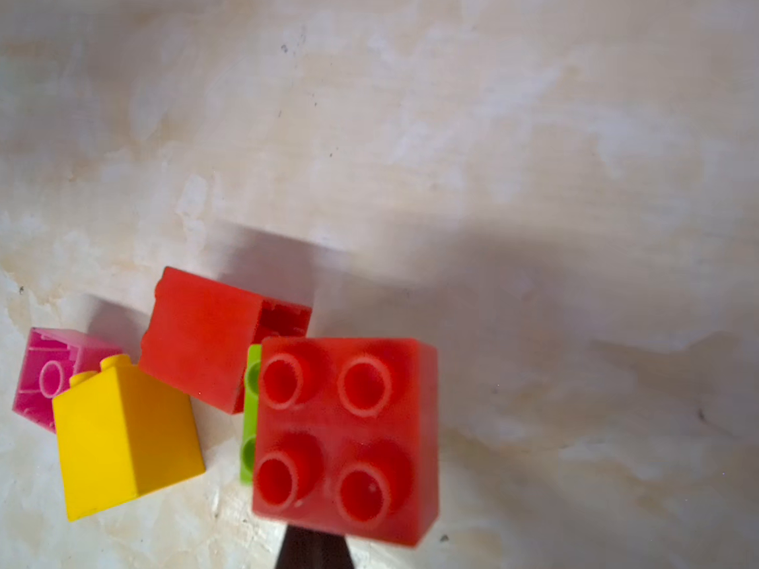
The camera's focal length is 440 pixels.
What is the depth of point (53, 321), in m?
0.21
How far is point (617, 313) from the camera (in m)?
0.11
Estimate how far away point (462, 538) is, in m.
0.12
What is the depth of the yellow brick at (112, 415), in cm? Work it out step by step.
Real size: about 3.9 cm
Endpoints: (97, 372), (141, 495)
Size in the image = sqrt((141 - 97)^2 + (495 - 372)^2) = 131 px
Depth = focal length * real size / size in the image = 440 * 3.9 / 131 = 13.1 cm
